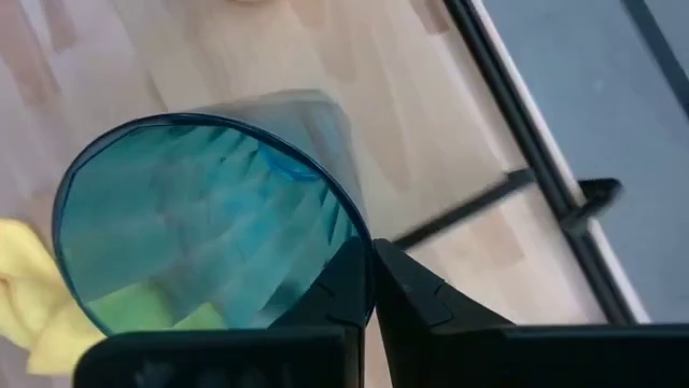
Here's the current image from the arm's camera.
Measured in 3D, the distance from the point at (92, 248) to the point at (42, 286) is 34 centimeters.
The vector from the point at (95, 35) to the point at (360, 69) has a length of 35 centimeters.
The distance between the lens and the point at (95, 35) is 40 centimeters.
